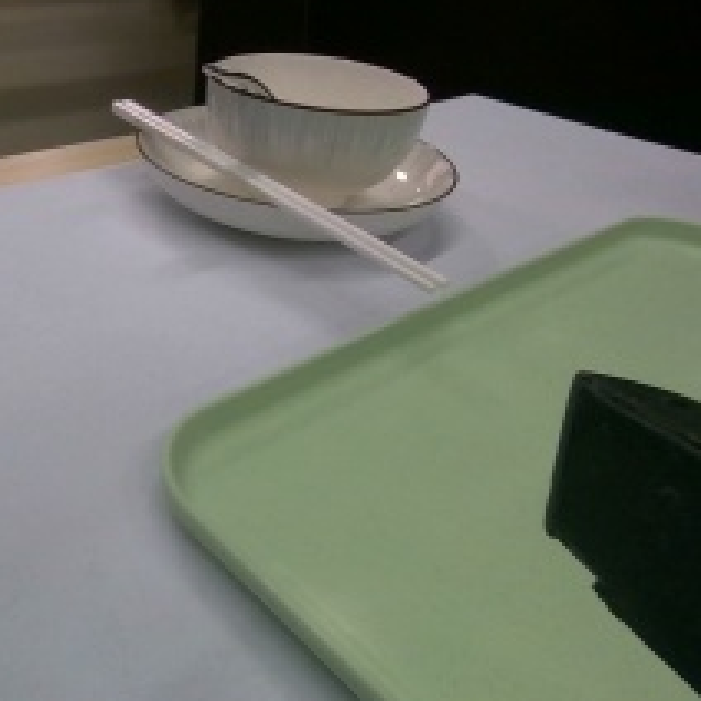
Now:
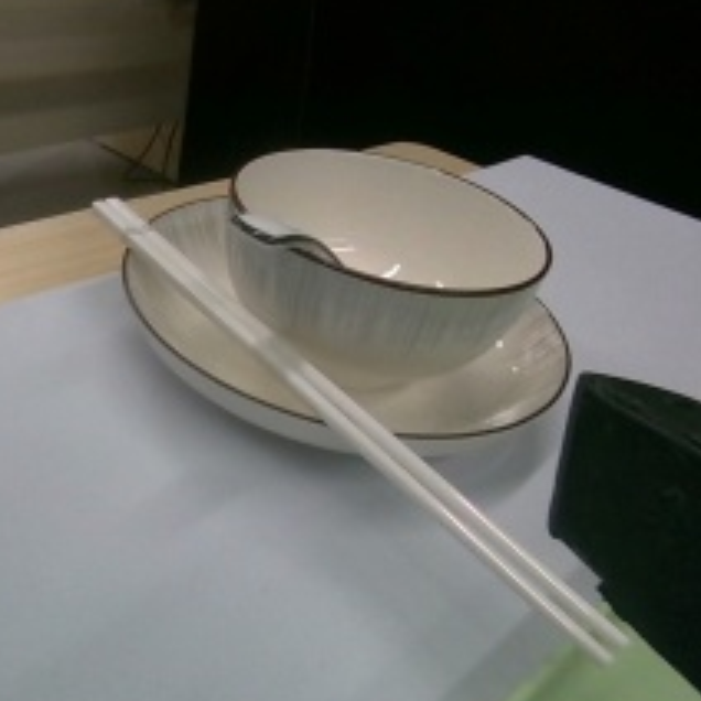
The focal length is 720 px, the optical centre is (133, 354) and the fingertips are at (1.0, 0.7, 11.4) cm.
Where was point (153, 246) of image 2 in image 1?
[156, 122]
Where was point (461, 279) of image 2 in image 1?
[360, 106]
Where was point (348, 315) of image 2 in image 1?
[286, 136]
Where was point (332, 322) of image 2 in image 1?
[276, 143]
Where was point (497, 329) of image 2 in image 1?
[392, 146]
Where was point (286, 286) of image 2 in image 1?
[245, 122]
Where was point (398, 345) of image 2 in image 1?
[321, 154]
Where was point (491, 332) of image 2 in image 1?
[386, 147]
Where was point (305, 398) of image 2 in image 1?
[262, 192]
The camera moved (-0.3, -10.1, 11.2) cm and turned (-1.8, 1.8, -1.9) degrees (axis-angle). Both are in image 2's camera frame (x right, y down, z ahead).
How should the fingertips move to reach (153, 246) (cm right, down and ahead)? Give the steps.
Same point in image 1: (156, 122)
Lens distortion: small
With the camera's turn undone = (156, 122) rotated by (1.8, -1.8, 1.9) degrees = (142, 97)
Shift in y = 97 − 246 = -149 px
Pixels from centre = 97 − 354 = -257 px
Depth = (focal length × move down − pixels from centre × move ahead) / shift = (720 × (-10.1) − (-257) × 11.2) / (-149) = (-7272 − (-2878.4)) / (-149) = -4393.6 / (-149) = 29.5 cm
Right of the camera = (x − centre x) × depth / focal length = (153 − 133) × 29.5 / 720 = 0.8 cm
Down from the camera = (y − centre y) × depth / focal length = (246 − 354) × 29.5 / 720 = -4.4 cm
Offset = (right, down, depth) − fingertips = (0.8, -4.4, 29.5) − (1.0, 0.7, 11.4) = (-0.2, -5.1, 18.1) cm
If I closed now, would that point be between the fingertips? no
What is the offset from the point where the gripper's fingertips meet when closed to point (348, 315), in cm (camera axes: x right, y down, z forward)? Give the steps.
Same point in image 1: (286, 136)
Lens distortion: small
With the camera's turn undone = (286, 136) rotated by (1.8, -1.8, 1.9) degrees = (271, 117)
Shift in y = 117 − 315 = -198 px
Pixels from centre = 117 − 354 = -237 px
Depth = (focal length × move down − pixels from centre × move ahead) / shift = (720 × (-10.1) − (-237) × 11.2) / (-198) = (-7272 − (-2654.4)) / (-198) = -4617.6 / (-198) = 23.3 cm
Right of the camera = (x − centre x) × depth / focal length = (348 − 133) × 23.3 / 720 = 7.0 cm
Down from the camera = (y − centre y) × depth / focal length = (315 − 354) × 23.3 / 720 = -1.3 cm
Offset = (right, down, depth) − fingertips = (7.0, -1.3, 23.3) − (1.0, 0.7, 11.4) = (6.0, -2.0, 11.9) cm
If I closed now, would that point be between the fingertips? no
